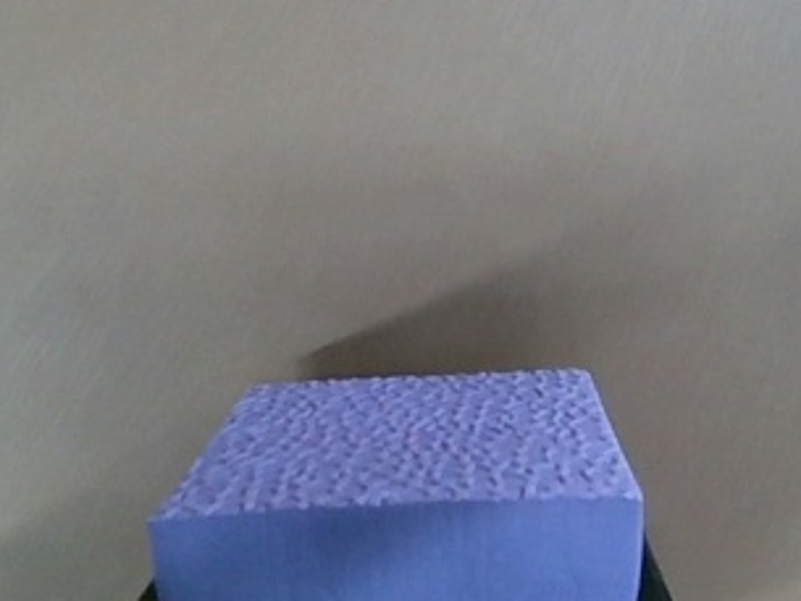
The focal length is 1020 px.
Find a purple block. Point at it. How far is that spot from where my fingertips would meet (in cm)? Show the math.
Where the fingertips would meet: at (415, 565), depth ~ 16.4 cm
Purple block: at (397, 560), depth ~ 12.3 cm
Ahead = object depth - fingertip depth = 12.3 - 16.4 = -4.1 cm
Right of the fingertips ~ 0.1 cm
Down from the fingertips ~ -1.6 cm
Straight-line distance = sqrt(ahead**2 + right**2 + down**2) = sqrt((-4.1)**2 + 0.1**2 + (-1.6)**2) = 4.4 cm
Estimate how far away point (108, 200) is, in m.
0.187
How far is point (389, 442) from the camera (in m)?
0.142
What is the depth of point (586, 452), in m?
0.136
